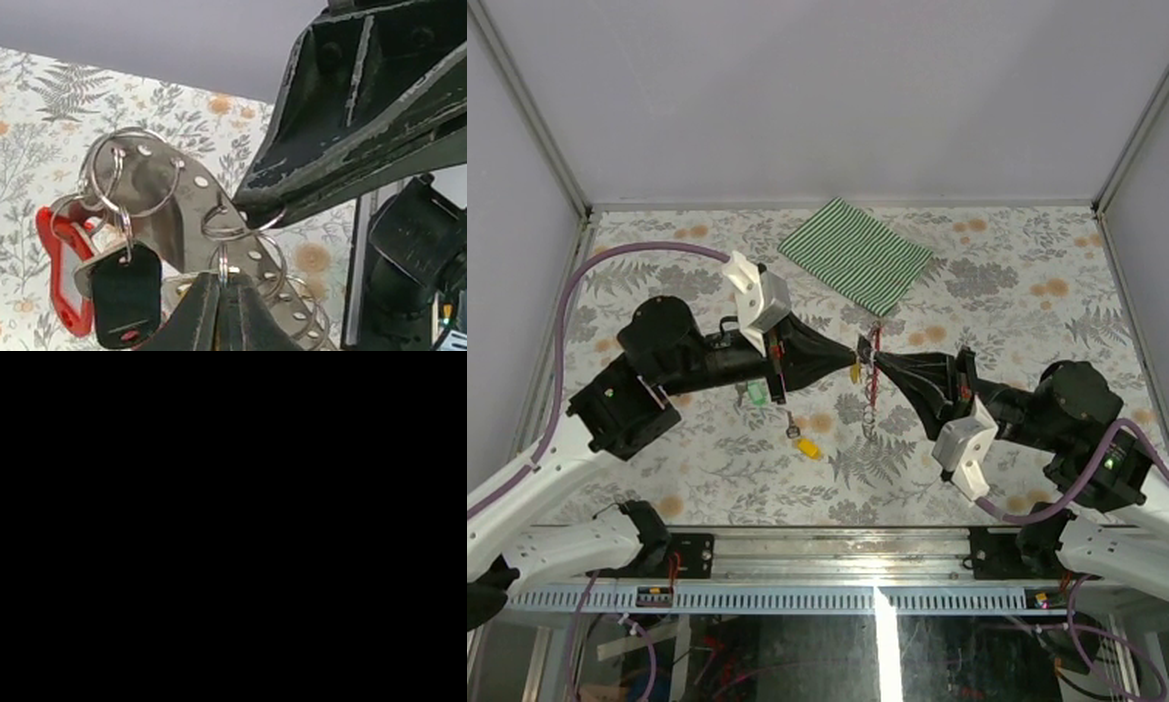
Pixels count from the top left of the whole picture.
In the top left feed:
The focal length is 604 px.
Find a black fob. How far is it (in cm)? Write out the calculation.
Pixel: (130, 299)
Edges: (91, 301), (160, 291)
Span in pixels = √((160 - 91)² + (301 - 291)²) = 70 px
Real span ≈ 2.0 cm
Distance from the camera = focal length · real span / span in pixels = 604 · 2.0 / 70 = 17.3 cm
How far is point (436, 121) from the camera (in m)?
0.165
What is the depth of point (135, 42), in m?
0.837
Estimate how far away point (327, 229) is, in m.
0.667
